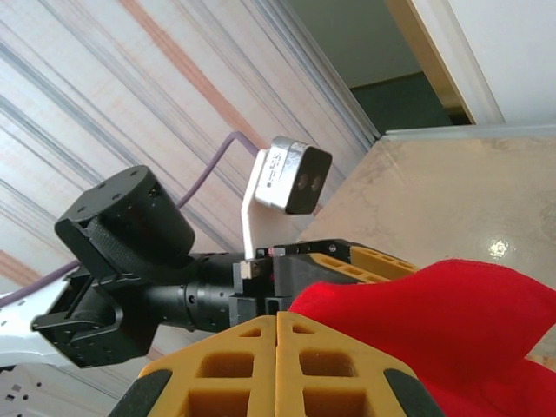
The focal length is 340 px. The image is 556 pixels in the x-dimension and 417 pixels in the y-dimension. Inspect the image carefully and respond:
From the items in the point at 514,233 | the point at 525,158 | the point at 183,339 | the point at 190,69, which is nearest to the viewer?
the point at 514,233

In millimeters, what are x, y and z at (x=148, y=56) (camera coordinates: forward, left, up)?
(688, 259, 304)

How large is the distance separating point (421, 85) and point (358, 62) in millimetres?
731

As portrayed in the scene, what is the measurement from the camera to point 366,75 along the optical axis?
3200 millimetres

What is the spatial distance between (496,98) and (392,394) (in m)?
0.791

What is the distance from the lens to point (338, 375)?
7.3cm

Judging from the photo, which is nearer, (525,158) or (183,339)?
(525,158)

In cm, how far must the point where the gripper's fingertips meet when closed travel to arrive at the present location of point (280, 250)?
10.3

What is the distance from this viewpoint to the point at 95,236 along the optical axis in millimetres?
199

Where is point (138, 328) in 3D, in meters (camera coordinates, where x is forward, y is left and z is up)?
(0.245, 0.099, -0.088)

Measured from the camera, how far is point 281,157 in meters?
0.205

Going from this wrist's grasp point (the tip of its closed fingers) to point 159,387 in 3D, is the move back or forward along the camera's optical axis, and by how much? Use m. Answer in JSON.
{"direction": "back", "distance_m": 0.035}

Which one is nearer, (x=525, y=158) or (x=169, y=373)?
(x=169, y=373)

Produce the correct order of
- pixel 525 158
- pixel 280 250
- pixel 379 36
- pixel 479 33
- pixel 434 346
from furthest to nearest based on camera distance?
pixel 379 36
pixel 479 33
pixel 525 158
pixel 280 250
pixel 434 346

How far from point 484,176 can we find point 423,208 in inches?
4.28

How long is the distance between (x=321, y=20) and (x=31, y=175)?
2999mm

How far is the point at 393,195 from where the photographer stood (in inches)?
27.26

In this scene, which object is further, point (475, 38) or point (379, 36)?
point (379, 36)

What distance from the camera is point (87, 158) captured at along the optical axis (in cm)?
67.0

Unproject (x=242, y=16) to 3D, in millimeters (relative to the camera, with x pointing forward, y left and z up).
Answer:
(750, 73, 420)

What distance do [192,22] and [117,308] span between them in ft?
2.171

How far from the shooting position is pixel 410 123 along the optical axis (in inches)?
93.54

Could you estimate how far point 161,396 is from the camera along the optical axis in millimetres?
56

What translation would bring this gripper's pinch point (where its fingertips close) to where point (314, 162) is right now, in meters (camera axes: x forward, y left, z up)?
(0.118, -0.023, 0.061)

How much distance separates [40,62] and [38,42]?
0.035 meters

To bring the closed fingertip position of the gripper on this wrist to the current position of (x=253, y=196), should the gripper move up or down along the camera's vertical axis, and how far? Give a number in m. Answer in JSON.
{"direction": "up", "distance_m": 0.040}

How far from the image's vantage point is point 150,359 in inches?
30.77
